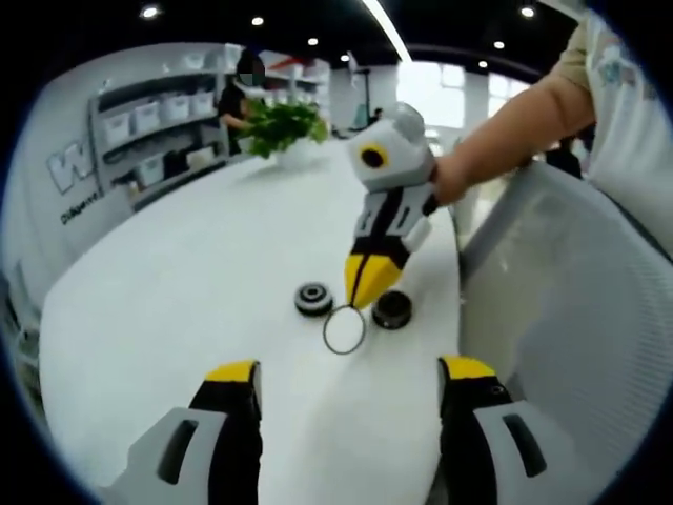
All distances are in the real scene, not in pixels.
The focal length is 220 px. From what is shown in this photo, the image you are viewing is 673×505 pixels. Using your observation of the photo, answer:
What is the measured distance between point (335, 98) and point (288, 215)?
190.70 inches

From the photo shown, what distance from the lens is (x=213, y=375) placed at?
0.082m

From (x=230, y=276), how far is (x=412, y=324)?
0.850ft

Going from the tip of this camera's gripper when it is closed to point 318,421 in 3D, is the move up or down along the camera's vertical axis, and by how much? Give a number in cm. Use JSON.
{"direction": "down", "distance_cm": 7.6}

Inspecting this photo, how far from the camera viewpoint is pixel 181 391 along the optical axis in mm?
153

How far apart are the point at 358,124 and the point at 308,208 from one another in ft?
5.776

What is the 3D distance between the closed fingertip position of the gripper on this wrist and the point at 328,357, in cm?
9.4

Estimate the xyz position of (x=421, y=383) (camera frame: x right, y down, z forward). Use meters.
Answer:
(0.070, 0.113, 0.172)

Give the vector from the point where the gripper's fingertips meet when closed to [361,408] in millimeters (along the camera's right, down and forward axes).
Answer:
(11, 68, 42)

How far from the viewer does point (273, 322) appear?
23.6cm

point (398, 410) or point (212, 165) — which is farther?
point (212, 165)

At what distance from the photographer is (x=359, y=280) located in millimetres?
194

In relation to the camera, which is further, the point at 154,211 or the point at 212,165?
the point at 212,165

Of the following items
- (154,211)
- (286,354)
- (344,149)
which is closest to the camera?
(286,354)

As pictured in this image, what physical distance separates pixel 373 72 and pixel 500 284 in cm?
538.6

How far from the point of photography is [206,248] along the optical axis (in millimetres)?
370

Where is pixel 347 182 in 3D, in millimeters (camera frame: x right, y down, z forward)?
(10, -226, 639)

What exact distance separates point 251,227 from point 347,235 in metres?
0.200

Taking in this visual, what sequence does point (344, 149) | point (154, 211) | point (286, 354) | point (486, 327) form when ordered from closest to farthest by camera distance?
1. point (286, 354)
2. point (486, 327)
3. point (154, 211)
4. point (344, 149)

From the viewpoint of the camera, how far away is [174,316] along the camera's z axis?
235mm

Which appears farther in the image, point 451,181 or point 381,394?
point 451,181

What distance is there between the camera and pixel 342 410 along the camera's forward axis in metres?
0.156

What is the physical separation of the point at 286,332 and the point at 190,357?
0.120 meters

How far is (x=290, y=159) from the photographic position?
31.46 inches

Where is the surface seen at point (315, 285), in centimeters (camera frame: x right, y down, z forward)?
(-3.2, 3.1, 25.5)

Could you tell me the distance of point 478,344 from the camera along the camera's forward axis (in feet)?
0.764

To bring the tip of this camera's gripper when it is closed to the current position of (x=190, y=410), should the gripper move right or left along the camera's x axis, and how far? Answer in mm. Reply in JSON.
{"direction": "left", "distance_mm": 60}
